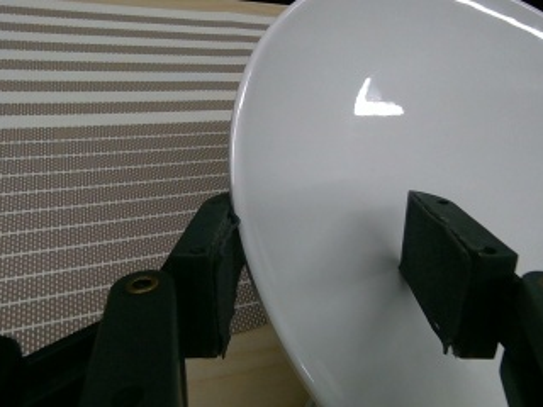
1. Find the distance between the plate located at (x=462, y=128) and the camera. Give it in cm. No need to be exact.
15
